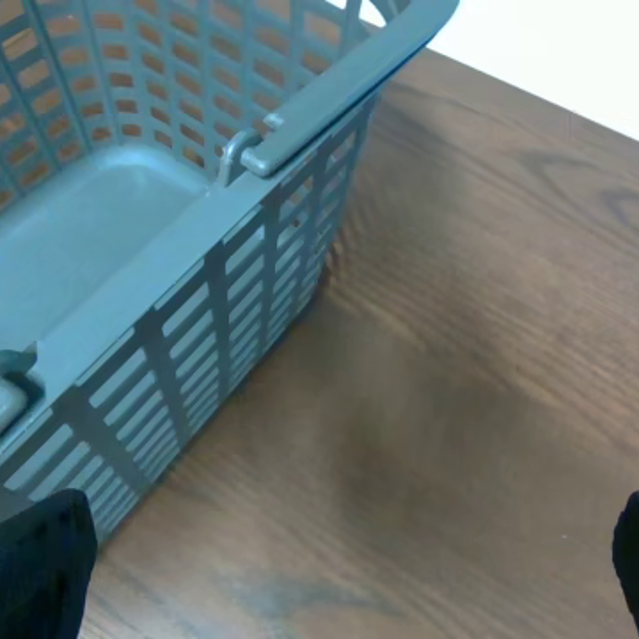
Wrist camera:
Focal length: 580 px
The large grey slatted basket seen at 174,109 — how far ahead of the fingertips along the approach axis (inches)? 15.7 in
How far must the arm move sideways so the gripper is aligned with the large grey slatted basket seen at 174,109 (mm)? left: 137 mm
